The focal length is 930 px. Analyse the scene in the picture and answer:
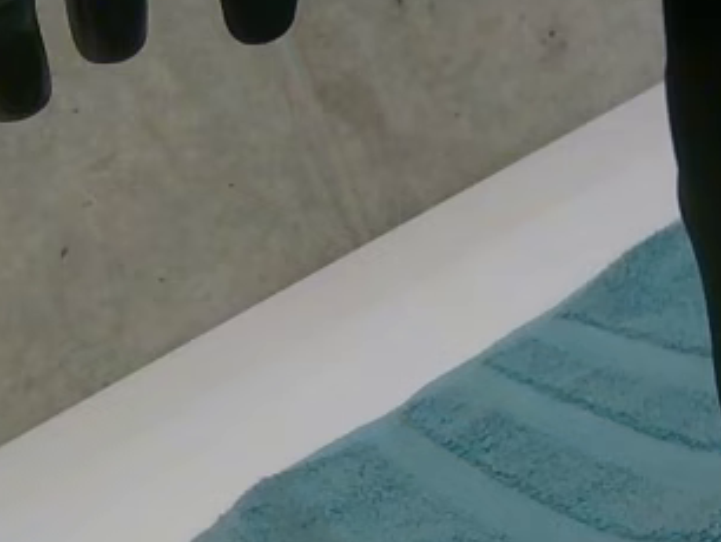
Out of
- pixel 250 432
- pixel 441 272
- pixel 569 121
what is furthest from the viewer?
pixel 569 121

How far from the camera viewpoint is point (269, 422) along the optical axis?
19.46 inches

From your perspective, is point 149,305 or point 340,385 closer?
point 340,385

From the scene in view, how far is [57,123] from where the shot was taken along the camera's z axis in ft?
2.094

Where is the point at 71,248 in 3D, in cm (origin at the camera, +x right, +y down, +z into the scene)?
(-20.4, -1.6, 64.7)

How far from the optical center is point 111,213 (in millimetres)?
656

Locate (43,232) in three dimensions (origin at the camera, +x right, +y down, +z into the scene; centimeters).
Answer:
(-22.2, -2.7, 63.9)

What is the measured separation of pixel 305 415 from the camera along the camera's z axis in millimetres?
483

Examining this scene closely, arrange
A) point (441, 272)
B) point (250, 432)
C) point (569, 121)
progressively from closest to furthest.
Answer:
point (250, 432) → point (441, 272) → point (569, 121)

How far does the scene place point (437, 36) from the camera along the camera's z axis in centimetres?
74.2

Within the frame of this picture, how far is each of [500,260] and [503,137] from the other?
217mm

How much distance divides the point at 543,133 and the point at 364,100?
159mm

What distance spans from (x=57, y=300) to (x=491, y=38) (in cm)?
39.1

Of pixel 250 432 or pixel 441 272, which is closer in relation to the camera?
pixel 250 432

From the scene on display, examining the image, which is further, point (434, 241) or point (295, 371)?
point (434, 241)

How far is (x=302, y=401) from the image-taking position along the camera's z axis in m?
0.501

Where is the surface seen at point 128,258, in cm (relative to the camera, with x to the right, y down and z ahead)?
(-16.8, -0.9, 66.3)

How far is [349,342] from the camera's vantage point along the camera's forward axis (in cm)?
55.6

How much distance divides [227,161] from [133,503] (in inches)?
11.84

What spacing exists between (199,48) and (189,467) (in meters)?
0.327

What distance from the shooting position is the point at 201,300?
0.686m

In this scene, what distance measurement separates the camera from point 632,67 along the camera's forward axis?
81.2 cm

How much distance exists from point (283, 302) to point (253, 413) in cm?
17.5
